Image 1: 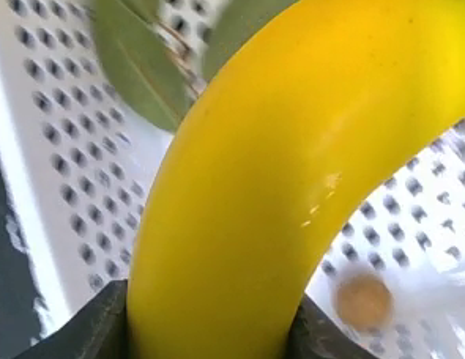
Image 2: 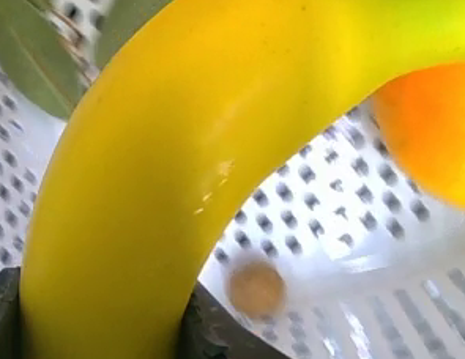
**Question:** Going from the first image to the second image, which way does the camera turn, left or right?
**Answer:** Right

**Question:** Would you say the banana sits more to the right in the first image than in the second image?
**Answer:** Yes

